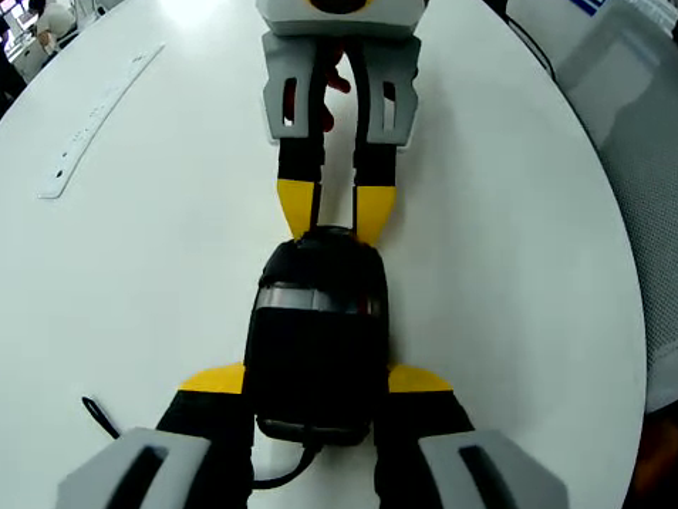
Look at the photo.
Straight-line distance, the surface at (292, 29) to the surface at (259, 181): 4.4 inches.
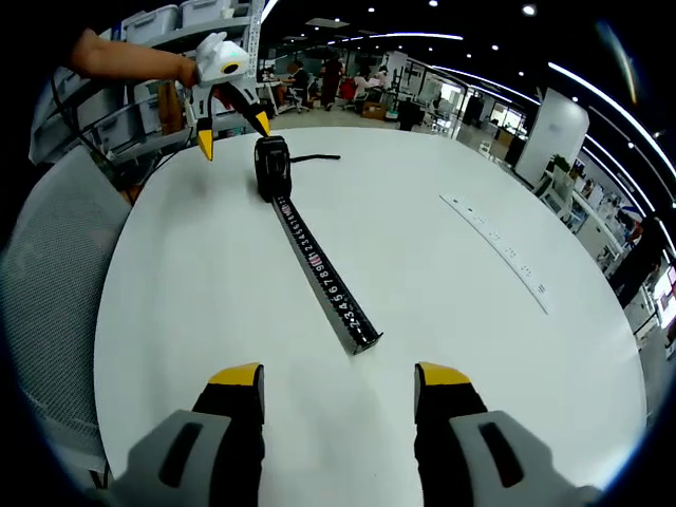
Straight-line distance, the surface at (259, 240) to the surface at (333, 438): 8.7 inches.
